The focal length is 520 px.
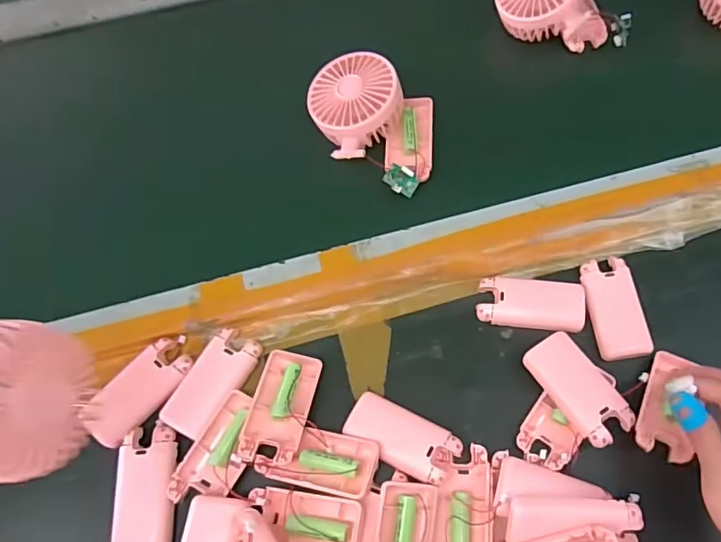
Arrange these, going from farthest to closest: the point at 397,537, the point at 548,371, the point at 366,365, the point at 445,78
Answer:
1. the point at 445,78
2. the point at 366,365
3. the point at 548,371
4. the point at 397,537

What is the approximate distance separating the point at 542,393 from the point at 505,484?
0.271ft

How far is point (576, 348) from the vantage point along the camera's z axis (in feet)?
1.34

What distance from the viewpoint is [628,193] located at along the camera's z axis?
46.5 centimetres

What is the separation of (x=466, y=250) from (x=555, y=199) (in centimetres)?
9.6

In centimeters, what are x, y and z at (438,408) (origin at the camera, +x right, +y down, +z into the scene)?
(6.8, 11.9, 42.9)

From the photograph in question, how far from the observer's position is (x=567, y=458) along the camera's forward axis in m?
0.38

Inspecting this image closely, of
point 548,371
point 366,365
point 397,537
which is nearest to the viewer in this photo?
point 397,537

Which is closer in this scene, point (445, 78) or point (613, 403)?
point (613, 403)

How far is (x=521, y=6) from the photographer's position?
533 millimetres

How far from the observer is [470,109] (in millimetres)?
662

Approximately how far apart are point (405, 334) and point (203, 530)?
0.22m

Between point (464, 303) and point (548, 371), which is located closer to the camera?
point (548, 371)

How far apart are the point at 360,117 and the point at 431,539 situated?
1.197ft

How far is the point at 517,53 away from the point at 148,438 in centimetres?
56.7

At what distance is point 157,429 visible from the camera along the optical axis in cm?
43.5

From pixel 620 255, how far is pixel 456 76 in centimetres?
31.8

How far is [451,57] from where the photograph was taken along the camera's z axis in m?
0.65

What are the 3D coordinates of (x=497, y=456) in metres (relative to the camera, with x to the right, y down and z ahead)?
(0.109, 0.148, 0.391)

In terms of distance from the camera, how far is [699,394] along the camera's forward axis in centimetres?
32.8

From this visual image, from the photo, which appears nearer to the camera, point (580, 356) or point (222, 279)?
point (580, 356)

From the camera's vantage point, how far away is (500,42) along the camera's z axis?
624 millimetres

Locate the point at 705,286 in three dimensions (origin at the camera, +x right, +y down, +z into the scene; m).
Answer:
(0.322, 0.015, 0.449)
